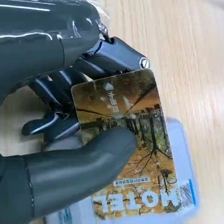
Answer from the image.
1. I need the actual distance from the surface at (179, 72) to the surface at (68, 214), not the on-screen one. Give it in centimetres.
Around 15.9 centimetres.
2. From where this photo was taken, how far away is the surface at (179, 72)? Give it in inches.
Around 7.8 inches.
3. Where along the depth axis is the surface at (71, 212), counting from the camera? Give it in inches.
Around 4.3 inches.
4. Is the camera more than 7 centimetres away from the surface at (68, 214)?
Yes.
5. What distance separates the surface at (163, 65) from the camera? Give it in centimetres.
Around 18.9 centimetres.
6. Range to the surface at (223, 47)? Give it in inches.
Around 9.9 inches.
